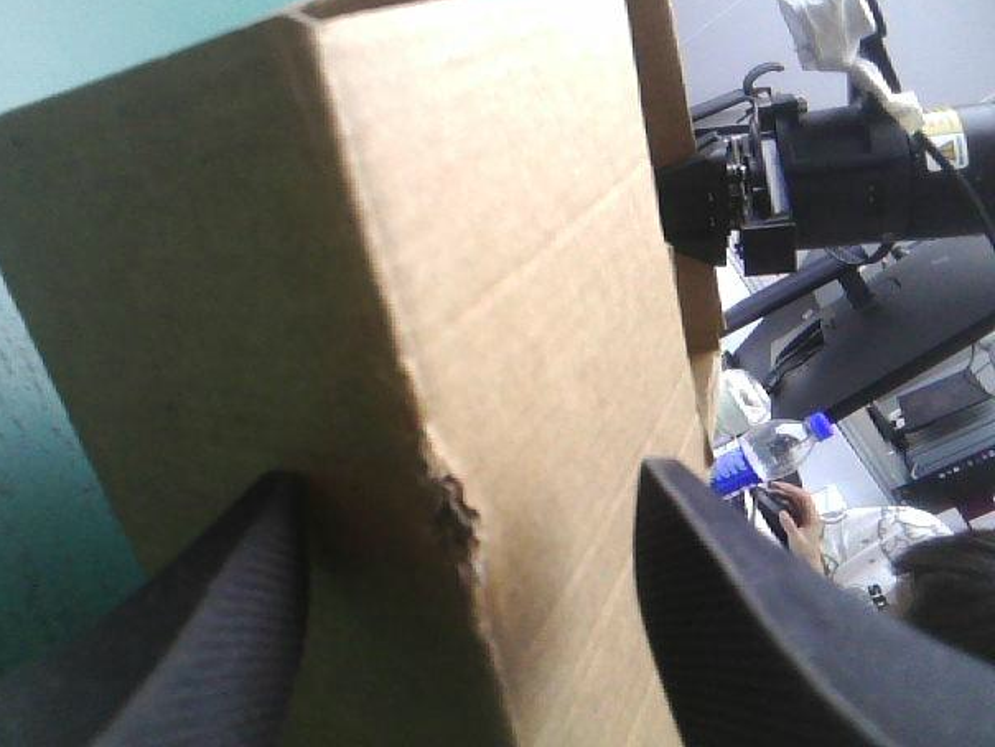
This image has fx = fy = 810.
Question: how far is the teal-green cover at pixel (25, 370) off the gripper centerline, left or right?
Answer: left 7.2 inches

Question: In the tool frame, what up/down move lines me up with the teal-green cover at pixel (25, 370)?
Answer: down 3.0 inches

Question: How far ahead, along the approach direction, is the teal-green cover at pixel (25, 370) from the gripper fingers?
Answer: roughly 8.6 inches

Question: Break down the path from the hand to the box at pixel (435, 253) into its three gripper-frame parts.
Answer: left 0.2 inches / up 1.6 inches / forward 0.2 inches

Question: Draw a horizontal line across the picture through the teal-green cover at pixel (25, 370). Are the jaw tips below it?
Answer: yes

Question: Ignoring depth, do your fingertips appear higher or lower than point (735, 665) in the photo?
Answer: higher

